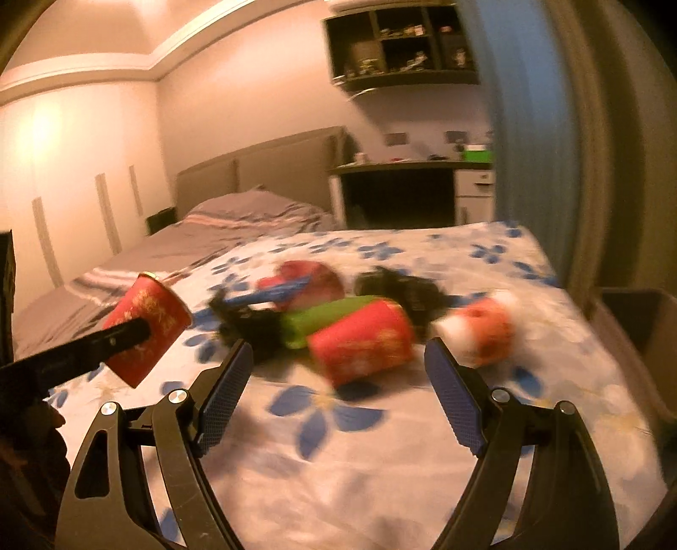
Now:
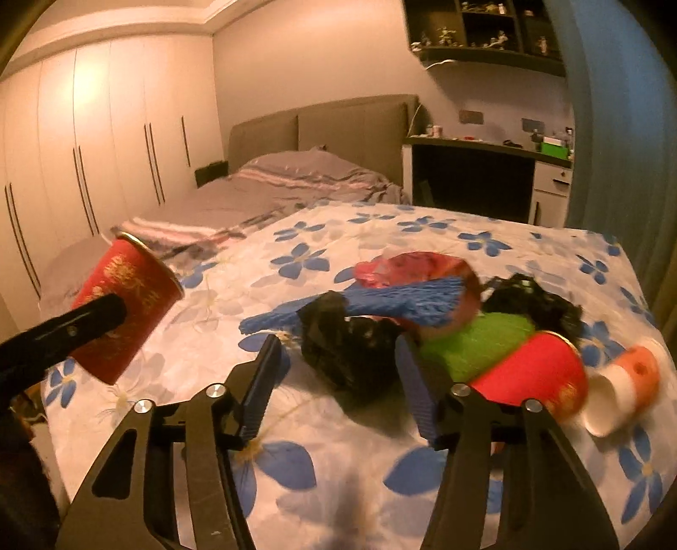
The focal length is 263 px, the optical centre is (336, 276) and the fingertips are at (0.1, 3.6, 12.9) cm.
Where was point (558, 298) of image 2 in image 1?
[414, 278]
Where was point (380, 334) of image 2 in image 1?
[256, 315]
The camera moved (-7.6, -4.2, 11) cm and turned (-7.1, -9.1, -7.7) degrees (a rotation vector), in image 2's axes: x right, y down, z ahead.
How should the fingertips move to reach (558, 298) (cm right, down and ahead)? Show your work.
Same point in image 1: (414, 278)
Lens distortion: too large to triangulate
Estimated depth ≈ 19.6 cm
Right of the camera ≈ 22.7 cm
Down from the camera ≈ 2.3 cm
From the fingertips = (right, down, depth) - fingertips = (22.7, 2.3, 19.6) - (0.1, 3.6, 12.9) = (22.6, -1.3, 6.7) cm
Between the fingers? no
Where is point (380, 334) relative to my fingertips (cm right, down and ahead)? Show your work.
Same point in image 1: (256, 315)
Lens distortion: too large to triangulate
Estimated depth ≈ 16.0 cm
Right of the camera = (x - centre x) · depth / focal length = (380 - 336) · 16.0 / 263 = 2.7 cm
Down from the camera = (y - centre y) · depth / focal length = (334 - 276) · 16.0 / 263 = 3.5 cm
From the fingertips = (right, down, depth) - fingertips = (2.7, 3.5, 16.0) - (0.1, 3.6, 12.9) = (2.6, -0.1, 3.1) cm
Between the fingers? no
